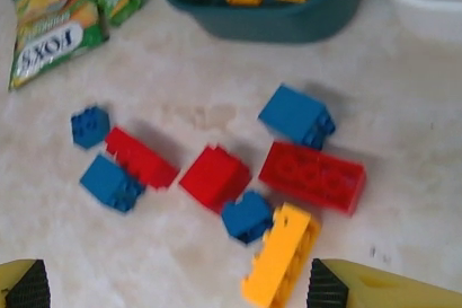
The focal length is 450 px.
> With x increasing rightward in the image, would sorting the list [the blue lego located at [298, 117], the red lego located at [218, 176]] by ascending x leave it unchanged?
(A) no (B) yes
(A)
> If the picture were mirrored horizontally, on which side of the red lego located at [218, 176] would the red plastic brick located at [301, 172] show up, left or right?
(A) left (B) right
(A)
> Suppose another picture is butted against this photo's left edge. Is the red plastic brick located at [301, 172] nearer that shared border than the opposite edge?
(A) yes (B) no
(B)
